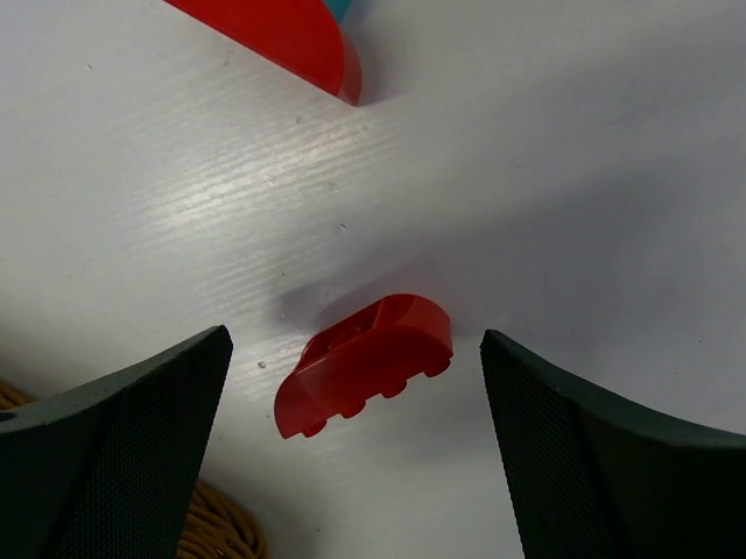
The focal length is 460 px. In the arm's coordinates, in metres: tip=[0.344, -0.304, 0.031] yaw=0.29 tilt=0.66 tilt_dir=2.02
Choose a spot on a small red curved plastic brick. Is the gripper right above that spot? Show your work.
Small red curved plastic brick: pixel (366, 362)
Going straight down, the gripper lands at: (353, 336)
Gap right in the picture ~ 0.006 m
Gap up in the picture ~ -0.004 m
Picture right, in the arm's axes = (cos(yaw), sin(yaw)) = (cos(0.29), sin(0.29)) = (0.958, 0.286)
Picture up, in the arm's axes = (-sin(yaw), cos(yaw)) = (-0.286, 0.958)
Move = gap right * picture right + gap up * picture up = 0.006 * (0.958, 0.286) + (-0.004) * (-0.286, 0.958) = (0.007, -0.002) m
Goal = tip + move = (0.344, -0.304) + (0.007, -0.002) = (0.351, -0.306) m
Distance to move = sqrt(0.007**2 + (-0.002)**2) = 0.007 m
Lined up (within 0.02 m)? 0.007 < 0.02, so yes
